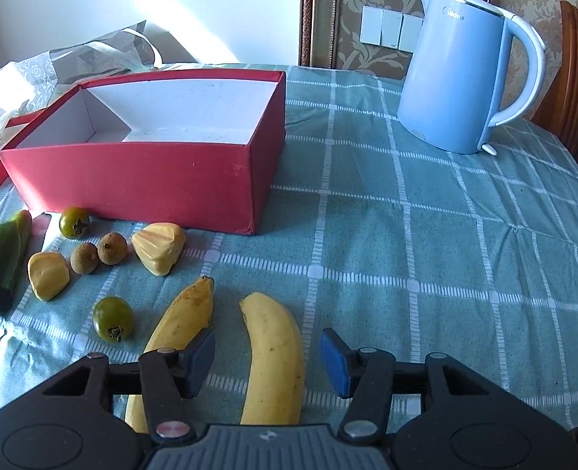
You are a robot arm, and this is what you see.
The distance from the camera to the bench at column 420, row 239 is 30.2 cm.
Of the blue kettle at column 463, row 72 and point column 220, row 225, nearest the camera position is point column 220, row 225.
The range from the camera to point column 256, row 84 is 35.6 cm.
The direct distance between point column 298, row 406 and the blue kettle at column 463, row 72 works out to 42.9 cm.
